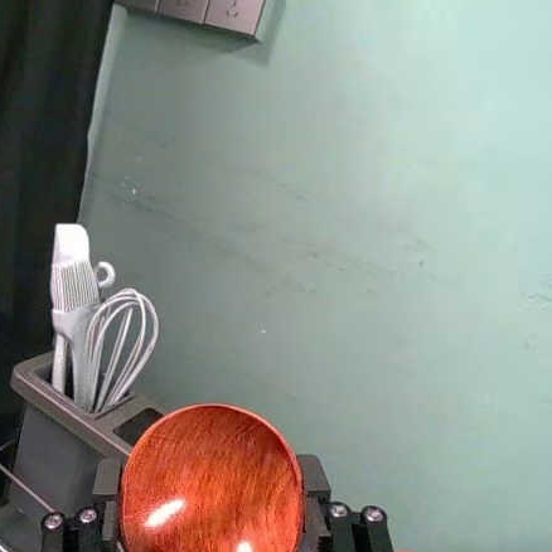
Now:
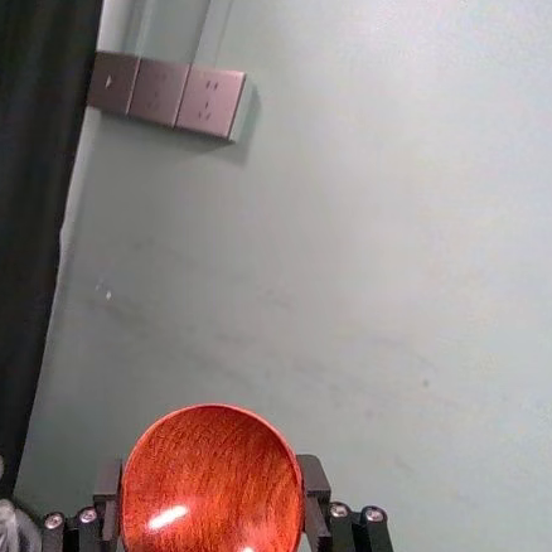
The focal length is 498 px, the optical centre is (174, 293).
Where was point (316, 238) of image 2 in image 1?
[332, 134]
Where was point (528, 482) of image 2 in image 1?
[499, 342]
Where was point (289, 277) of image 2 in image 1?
[304, 171]
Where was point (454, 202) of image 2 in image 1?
[459, 98]
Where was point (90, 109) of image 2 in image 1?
[116, 7]
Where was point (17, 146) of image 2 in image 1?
[49, 43]
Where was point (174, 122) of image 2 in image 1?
[202, 20]
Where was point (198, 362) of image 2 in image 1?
[218, 250]
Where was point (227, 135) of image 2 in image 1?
[253, 34]
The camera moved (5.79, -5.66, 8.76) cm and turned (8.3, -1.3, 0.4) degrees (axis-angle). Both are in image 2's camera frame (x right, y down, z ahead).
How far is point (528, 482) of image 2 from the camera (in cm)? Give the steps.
Match in image 1: (499, 342)
Lens distortion: small
Corrected for the turn = (499, 342) rotated by (-8.3, 1.3, -0.4) degrees = (524, 415)
Disparity in y = 415 - 482 = -67 px
Pixels from centre = 415 - 293 = 122 px
Depth = (focal length · move down - pixels from centre · move ahead) / disparity = (498 · (-5.66) - 122 · 8.76) / (-67) = (-2818.68 - 1068.72) / (-67) = -3887.4 / (-67) = 58.0 cm
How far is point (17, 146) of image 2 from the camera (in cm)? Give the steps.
Match in image 1: (49, 43)
Lens distortion: small
Corrected for the turn = (49, 43) rotated by (-8.3, 1.3, -0.4) degrees = (66, 130)
Disparity in x = 66 - 17 = 49 px
Pixels from centre = 66 - 174 = -108 px
Depth = (focal length · move right - pixels from centre · move ahead) / disparity = (498 · 5.79 - (-108) · 8.76) / 49 = (2883.42 - (-946.08)) / 49 = 3829.5 / 49 = 78.2 cm
